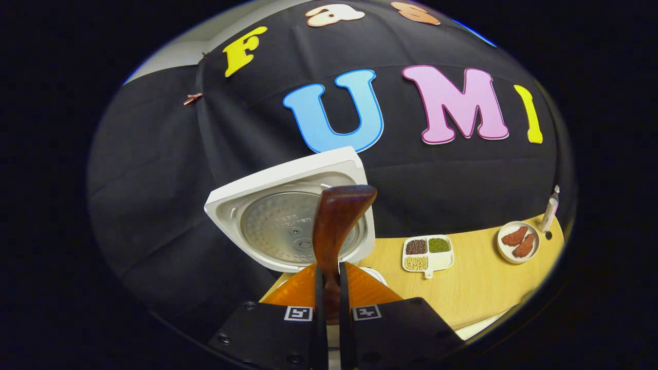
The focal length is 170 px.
1. Which one is closer to the lens, the surface at (310, 284) or the surface at (315, 307), in this image?
A: the surface at (310, 284)
B: the surface at (315, 307)
B
2. What's the depth of the surface at (412, 239) in this frame?
A: 479 mm
B: 1092 mm
C: 1647 mm
D: 723 mm
A
3. camera to the surface at (234, 221) distance pls
A: 392 mm
B: 212 mm
B
4. Are the camera and the surface at (447, 168) separated by more than 200 mm?
A: No
B: Yes
B
5. Say whether the surface at (241, 223) is located less than 300 mm from the camera that shot this.
A: No
B: Yes
B
6. Please tell me the depth of the surface at (285, 288) as seen from the camera.
A: 42 mm
B: 90 mm
C: 61 mm
B
7. Give an estimate of the distance between the surface at (241, 223) and the surface at (447, 168).
A: 877 mm
B: 590 mm
C: 1303 mm
B
8. Distance, the surface at (315, 307) to the surface at (285, 288)?
A: 17 mm
B: 30 mm
C: 10 mm
D: 5 mm
B
